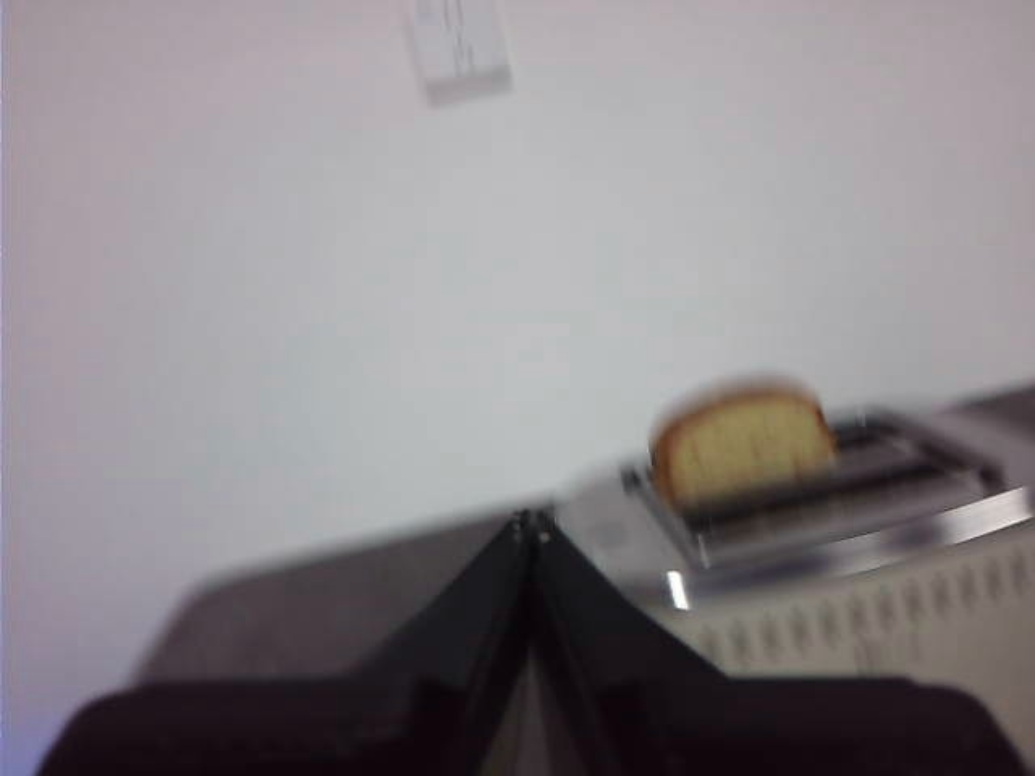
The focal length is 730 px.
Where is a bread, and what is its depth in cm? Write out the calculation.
Position in the image: (756, 435)
Edge pixels: (653, 461), (824, 419)
Apparent span = sqrt((824 - 653)**2 + (461 - 419)**2) = 176 px
Physical span ~ 9.9 cm
Depth = focal length * physical span / apparent span = 730 * 9.9 / 176 = 41.1 cm
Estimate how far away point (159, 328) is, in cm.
78.7
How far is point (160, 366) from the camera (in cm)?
79.2
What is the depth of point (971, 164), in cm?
81.0
